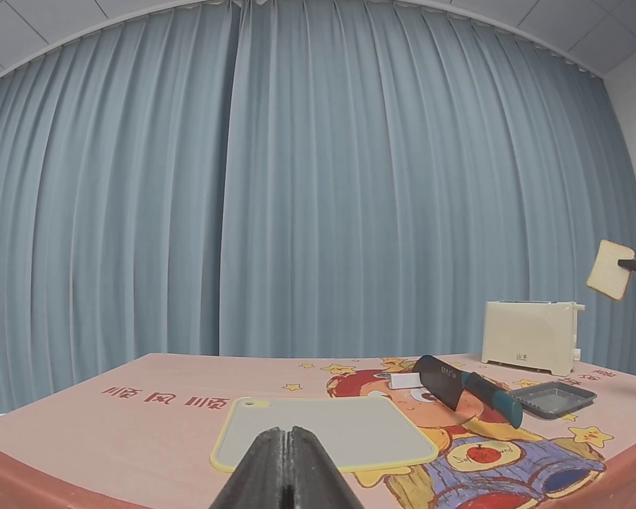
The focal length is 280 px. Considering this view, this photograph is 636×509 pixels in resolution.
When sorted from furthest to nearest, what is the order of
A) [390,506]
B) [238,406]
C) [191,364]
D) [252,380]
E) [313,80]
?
1. [313,80]
2. [191,364]
3. [252,380]
4. [238,406]
5. [390,506]

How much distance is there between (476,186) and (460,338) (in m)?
0.778

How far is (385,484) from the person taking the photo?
202 millimetres

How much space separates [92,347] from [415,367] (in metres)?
1.504

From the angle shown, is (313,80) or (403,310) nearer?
(403,310)

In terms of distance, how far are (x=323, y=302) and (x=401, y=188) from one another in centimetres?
66.0

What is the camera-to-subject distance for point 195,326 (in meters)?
1.107

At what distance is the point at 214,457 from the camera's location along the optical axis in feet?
0.742

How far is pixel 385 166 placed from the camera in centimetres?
133.8

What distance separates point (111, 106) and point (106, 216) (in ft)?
2.356

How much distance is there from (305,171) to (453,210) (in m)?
0.752

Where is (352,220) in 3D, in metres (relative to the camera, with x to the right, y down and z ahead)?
(0.161, -0.156, 1.275)

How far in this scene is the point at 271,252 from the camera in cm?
120.6

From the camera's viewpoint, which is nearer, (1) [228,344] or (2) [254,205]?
(1) [228,344]

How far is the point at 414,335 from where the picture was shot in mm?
1241

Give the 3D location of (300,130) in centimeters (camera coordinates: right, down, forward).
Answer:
(-7.4, -61.5, 132.2)

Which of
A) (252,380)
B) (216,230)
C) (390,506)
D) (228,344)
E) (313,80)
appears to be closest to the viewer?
(390,506)

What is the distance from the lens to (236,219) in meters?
1.213

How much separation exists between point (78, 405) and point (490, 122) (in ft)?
6.773

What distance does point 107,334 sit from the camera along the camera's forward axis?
1.104m

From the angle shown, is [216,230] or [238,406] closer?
[238,406]

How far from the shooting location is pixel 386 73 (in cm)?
142.6

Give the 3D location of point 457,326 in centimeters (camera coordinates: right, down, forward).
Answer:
(70.3, 33.6, 128.3)
